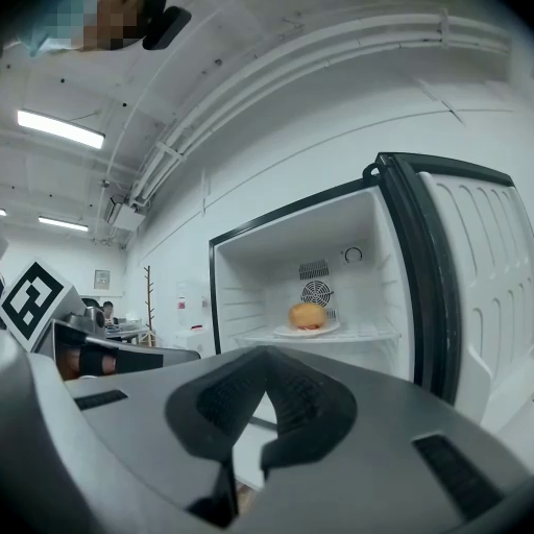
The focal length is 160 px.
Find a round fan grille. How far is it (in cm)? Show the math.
Pixel: (317, 293)
Opposite edges: (304, 289), (330, 295)
Apparent size = √((330 - 304)² + (295 - 289)²) = 27 px
True size ≈ 7.6 cm
Depth = focal length · true size / apparent size = 160 · 7.6 / 27 = 45.0 cm
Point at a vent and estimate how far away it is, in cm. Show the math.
Pixel: (315, 269)
Opposite edges: (299, 272), (327, 267)
Apparent size = √((327 - 299)² + (272 - 267)²) = 28 px
True size ≈ 8.2 cm
Depth = focal length · true size / apparent size = 160 · 8.2 / 28 = 46.9 cm
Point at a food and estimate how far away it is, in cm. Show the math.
Pixel: (308, 316)
Opposite edges: (289, 316), (326, 316)
Apparent size = 326 - 289 = 37 px
True size ≈ 8.3 cm
Depth = focal length · true size / apparent size = 160 · 8.3 / 37 = 35.9 cm
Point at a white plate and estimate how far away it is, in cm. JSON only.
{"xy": [285, 331], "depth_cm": 34.2}
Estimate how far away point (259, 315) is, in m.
0.459
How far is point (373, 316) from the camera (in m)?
0.346
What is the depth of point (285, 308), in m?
0.478
